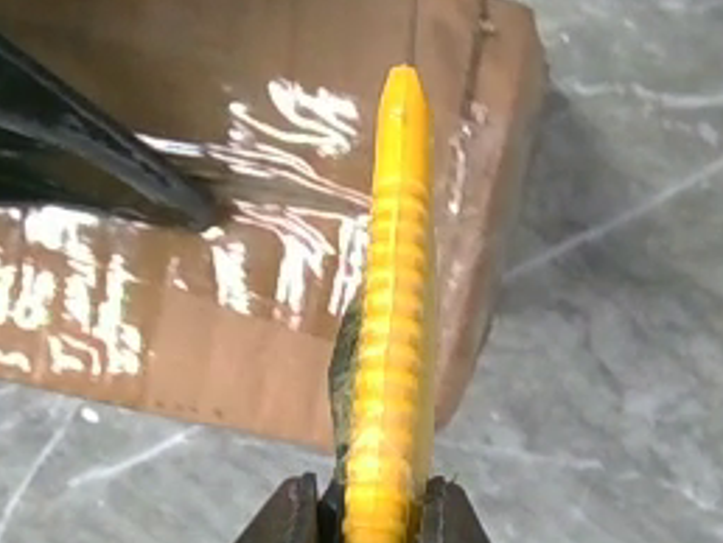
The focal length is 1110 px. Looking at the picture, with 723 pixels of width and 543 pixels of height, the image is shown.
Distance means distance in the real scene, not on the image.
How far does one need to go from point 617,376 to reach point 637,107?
0.339 ft

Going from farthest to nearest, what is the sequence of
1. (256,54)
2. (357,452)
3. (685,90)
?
(685,90), (256,54), (357,452)

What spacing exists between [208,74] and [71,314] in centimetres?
5.8

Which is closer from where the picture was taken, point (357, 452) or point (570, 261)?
point (357, 452)

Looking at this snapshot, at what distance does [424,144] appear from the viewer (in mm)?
160

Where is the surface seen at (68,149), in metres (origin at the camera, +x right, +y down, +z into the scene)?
(-0.052, -0.021, 0.200)

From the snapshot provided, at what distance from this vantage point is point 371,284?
0.147 metres

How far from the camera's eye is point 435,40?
21.3 centimetres

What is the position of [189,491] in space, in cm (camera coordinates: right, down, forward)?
(-7.3, 9.3, 46.4)

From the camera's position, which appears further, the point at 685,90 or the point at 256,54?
the point at 685,90

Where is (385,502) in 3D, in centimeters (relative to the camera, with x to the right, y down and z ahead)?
(0.3, 2.7, 12.9)

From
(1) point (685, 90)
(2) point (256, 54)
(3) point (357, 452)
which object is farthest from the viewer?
(1) point (685, 90)

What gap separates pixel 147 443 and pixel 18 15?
0.879 feet

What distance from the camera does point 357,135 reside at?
0.218 meters

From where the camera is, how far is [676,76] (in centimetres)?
41.9

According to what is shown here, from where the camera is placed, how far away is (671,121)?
0.420 meters

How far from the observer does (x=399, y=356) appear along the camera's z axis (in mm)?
140

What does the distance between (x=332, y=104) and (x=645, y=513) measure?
271 millimetres

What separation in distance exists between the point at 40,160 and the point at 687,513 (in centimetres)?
30.7

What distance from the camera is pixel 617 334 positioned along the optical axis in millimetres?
426

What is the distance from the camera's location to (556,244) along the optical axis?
1.411ft
